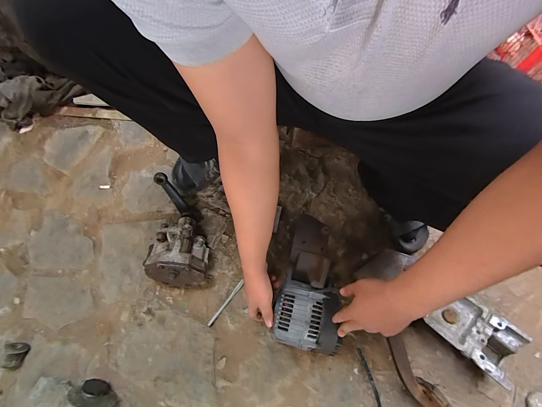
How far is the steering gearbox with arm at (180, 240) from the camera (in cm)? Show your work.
Endpoints: (164, 173), (151, 279)
Real size ≈ 26.8 cm
Size in pixels = √((164 - 151)² + (279 - 173)²) = 107 px
Focal length ≈ 250 px
Depth = focal length × real size / size in pixels = 250 × 26.8 / 107 = 62.6 cm
